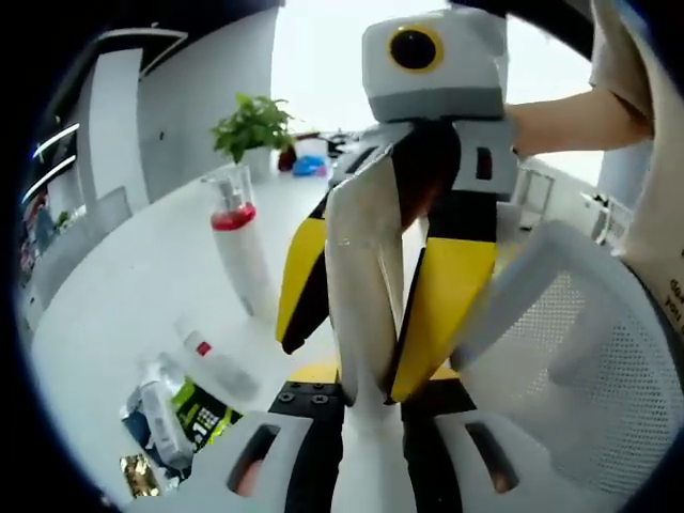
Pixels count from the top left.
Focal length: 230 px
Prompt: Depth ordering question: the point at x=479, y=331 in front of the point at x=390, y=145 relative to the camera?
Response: No.

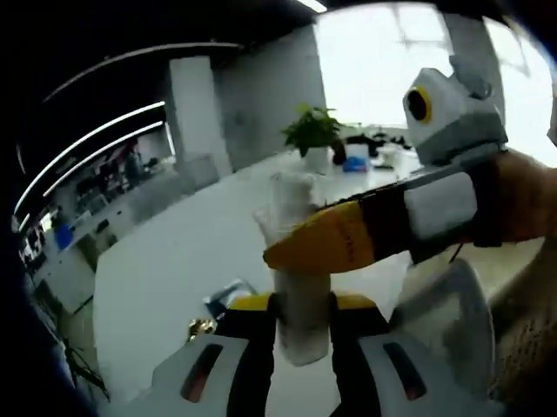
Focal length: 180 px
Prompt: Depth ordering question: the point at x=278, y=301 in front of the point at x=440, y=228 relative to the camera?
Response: No.

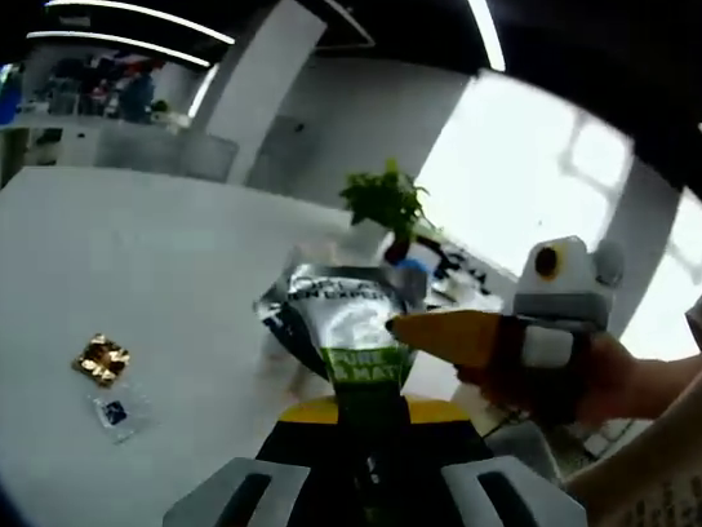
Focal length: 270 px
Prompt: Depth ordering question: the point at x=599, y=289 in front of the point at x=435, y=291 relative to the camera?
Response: Yes.

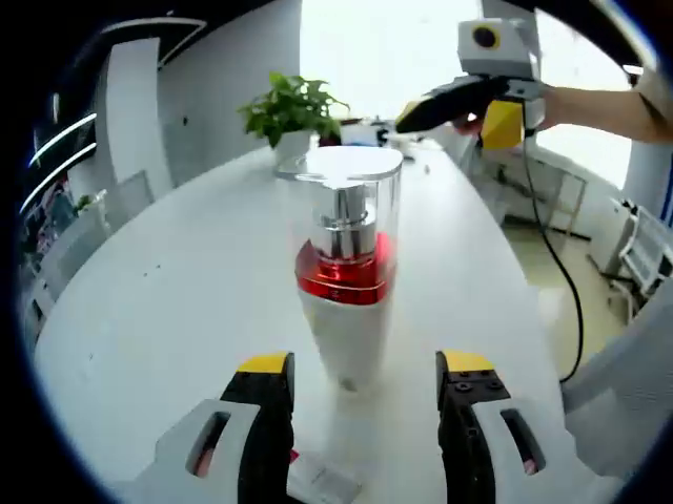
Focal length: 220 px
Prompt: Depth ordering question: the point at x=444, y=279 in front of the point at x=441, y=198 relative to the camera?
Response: Yes.

